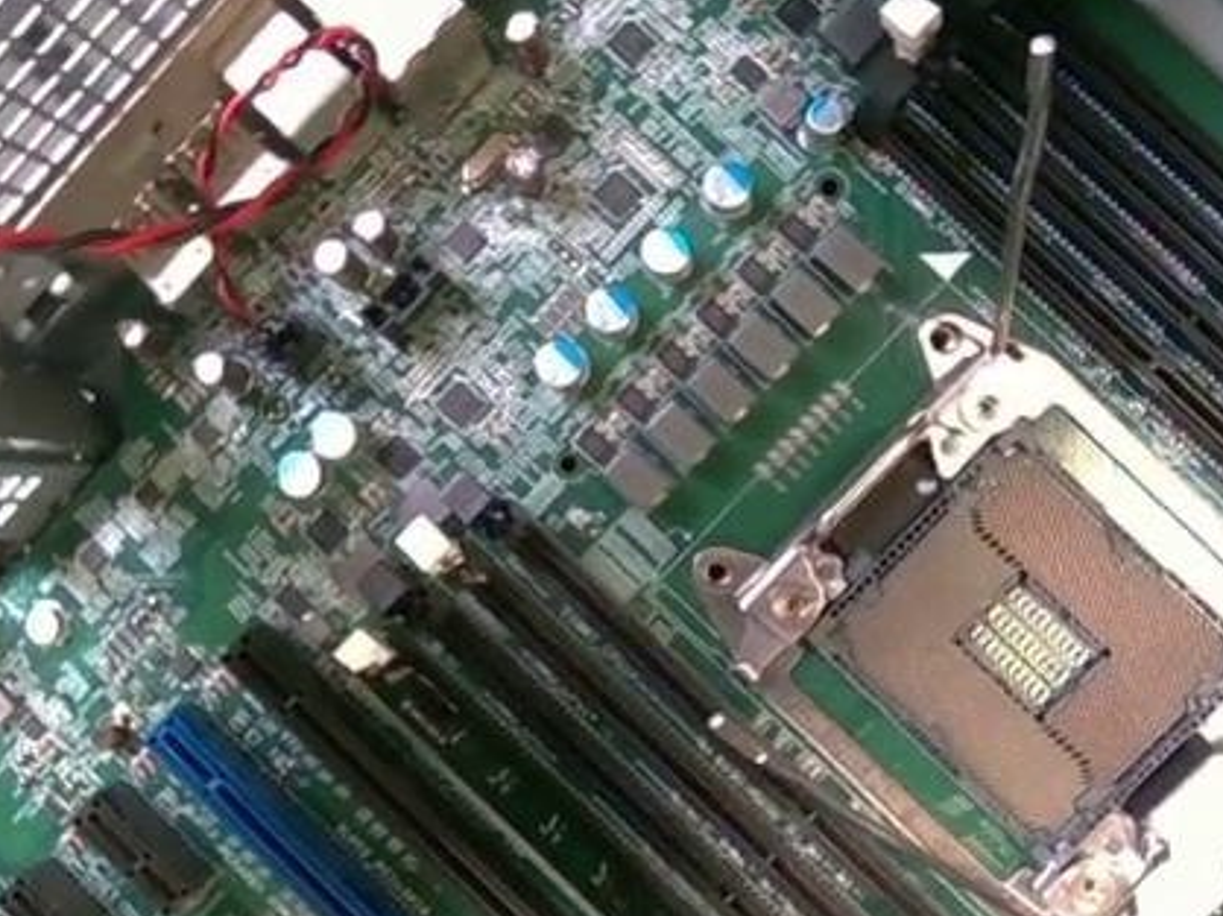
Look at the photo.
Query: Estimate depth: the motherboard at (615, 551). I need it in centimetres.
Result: 20.5
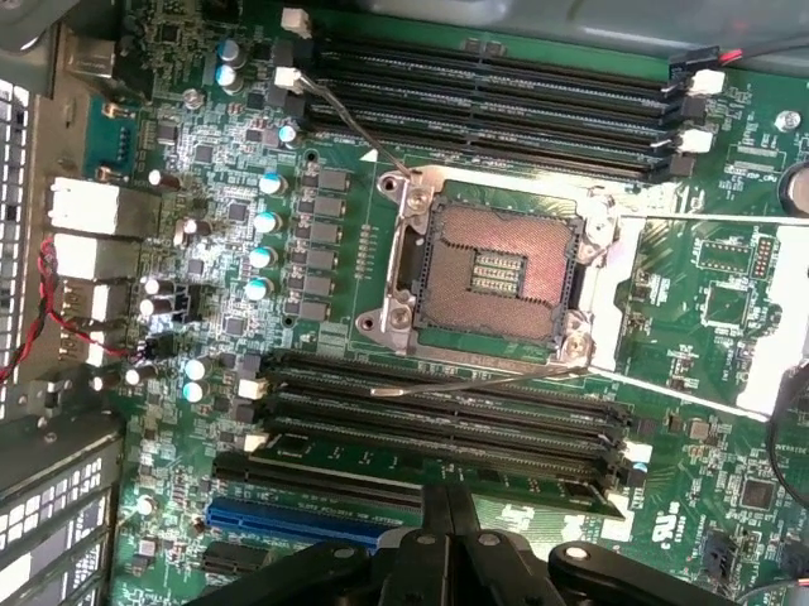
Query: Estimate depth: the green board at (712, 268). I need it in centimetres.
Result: 19.5
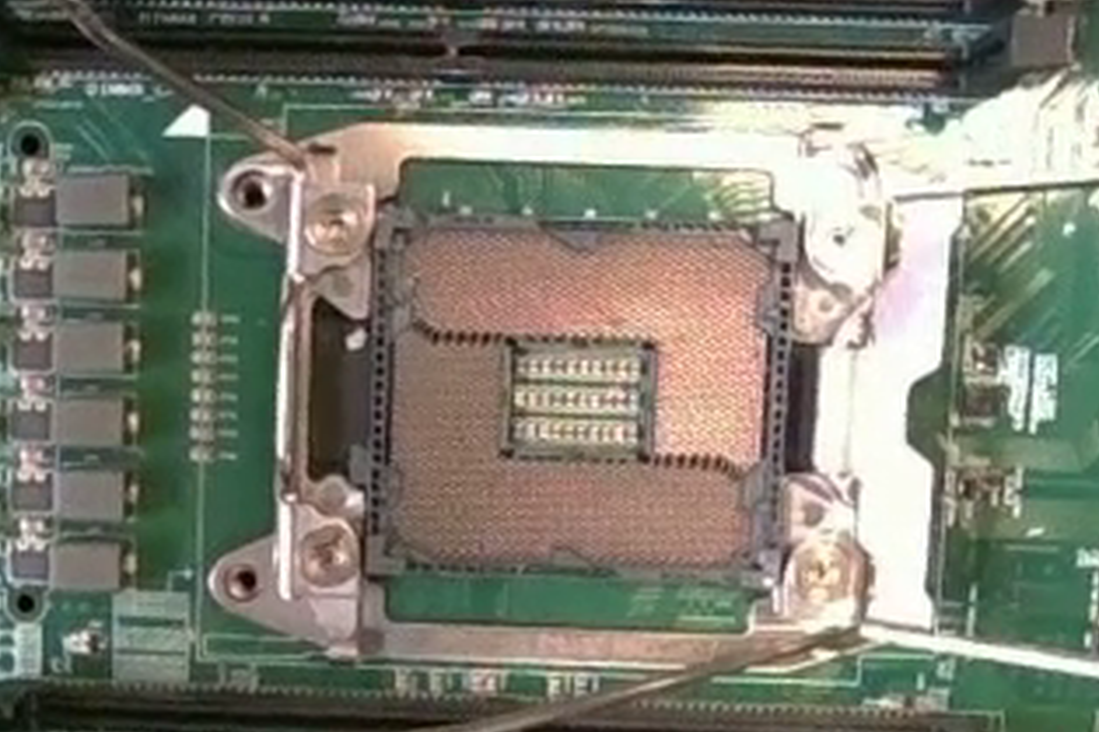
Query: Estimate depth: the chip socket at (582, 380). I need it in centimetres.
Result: 19.7
